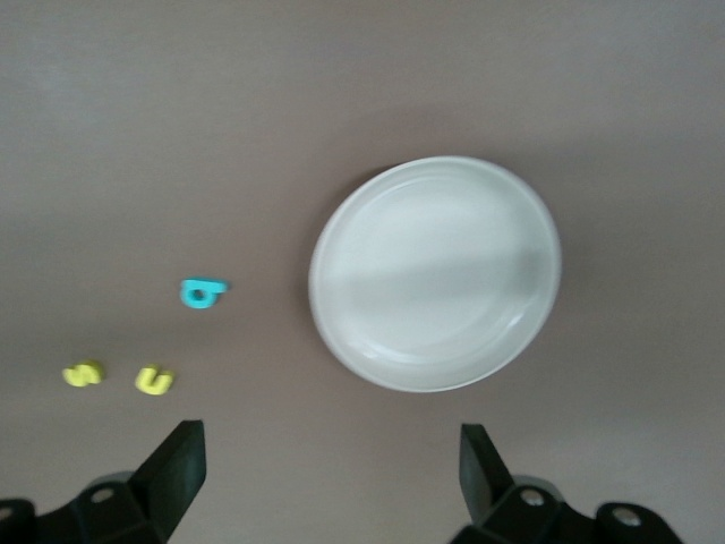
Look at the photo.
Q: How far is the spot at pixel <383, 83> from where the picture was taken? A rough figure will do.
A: Roughly 32 cm.
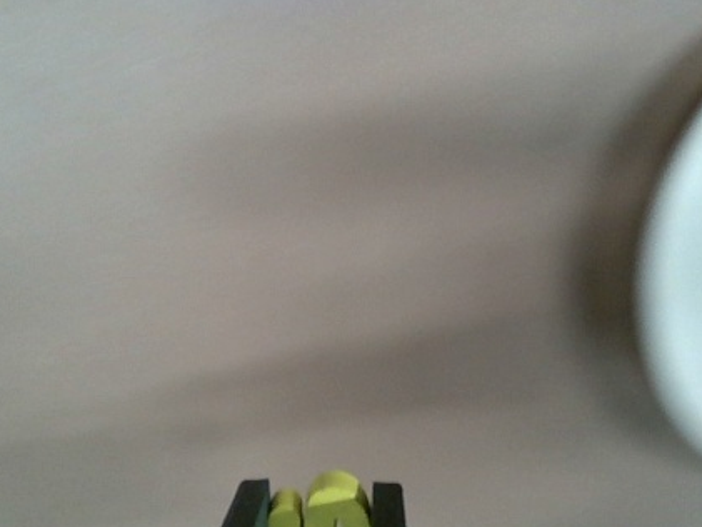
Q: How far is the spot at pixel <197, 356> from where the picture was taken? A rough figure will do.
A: Roughly 23 cm.
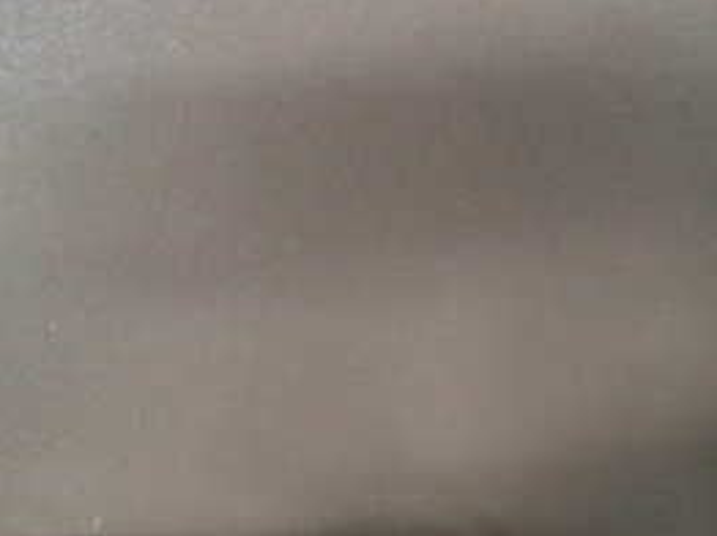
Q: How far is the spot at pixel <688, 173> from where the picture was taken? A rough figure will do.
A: Roughly 14 cm.
